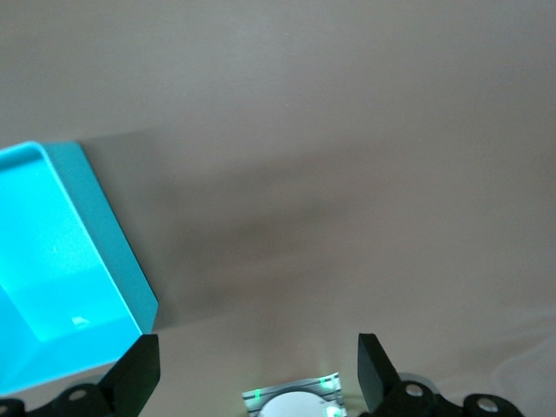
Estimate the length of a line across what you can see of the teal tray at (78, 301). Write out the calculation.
Real size ≈ 33.4 cm
Edge pixels: (79, 145), (79, 372)
Size in pixels = 372 - 145 = 227 px
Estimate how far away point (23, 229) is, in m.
0.520
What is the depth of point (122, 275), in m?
0.487
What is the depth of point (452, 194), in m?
0.560
